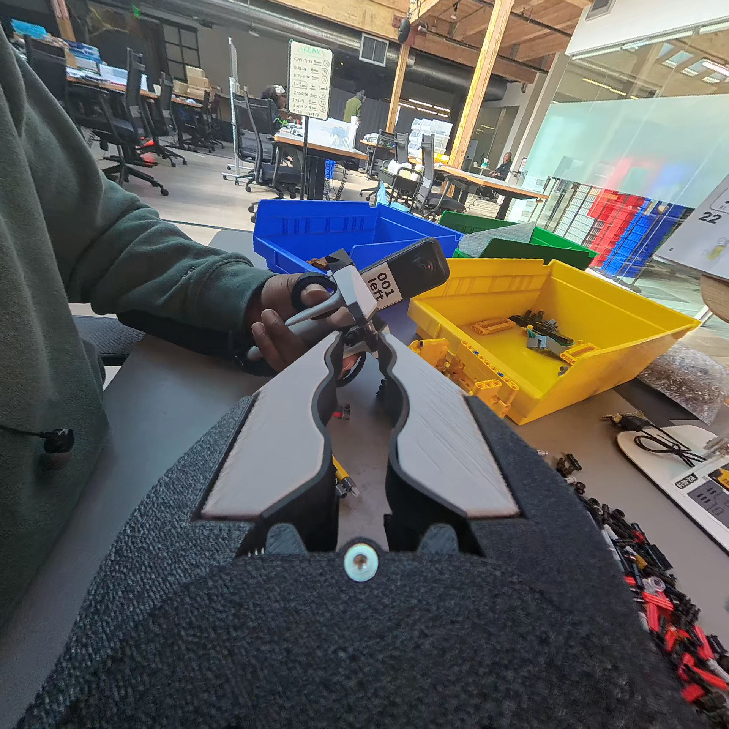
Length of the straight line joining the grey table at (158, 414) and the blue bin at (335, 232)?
46.6 cm.
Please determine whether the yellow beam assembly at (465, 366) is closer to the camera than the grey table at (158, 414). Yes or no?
No.
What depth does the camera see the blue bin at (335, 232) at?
59.1 cm.
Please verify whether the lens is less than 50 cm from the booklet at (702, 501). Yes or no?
Yes.
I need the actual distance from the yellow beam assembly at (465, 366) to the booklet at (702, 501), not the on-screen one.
23.9 cm.
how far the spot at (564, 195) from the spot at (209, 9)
648.5 cm.
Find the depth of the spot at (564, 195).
481.6 cm.
